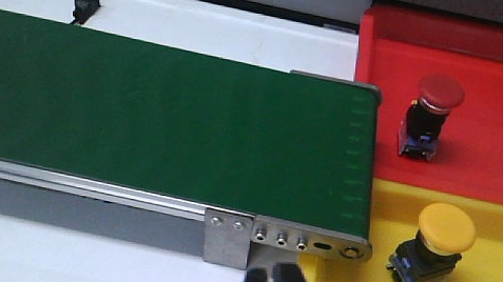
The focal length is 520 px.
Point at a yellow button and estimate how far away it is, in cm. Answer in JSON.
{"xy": [447, 229], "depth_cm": 34.0}
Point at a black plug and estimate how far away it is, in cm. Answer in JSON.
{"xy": [86, 3], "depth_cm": 56.3}
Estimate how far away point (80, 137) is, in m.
0.365
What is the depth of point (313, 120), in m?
0.401
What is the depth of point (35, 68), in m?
0.403
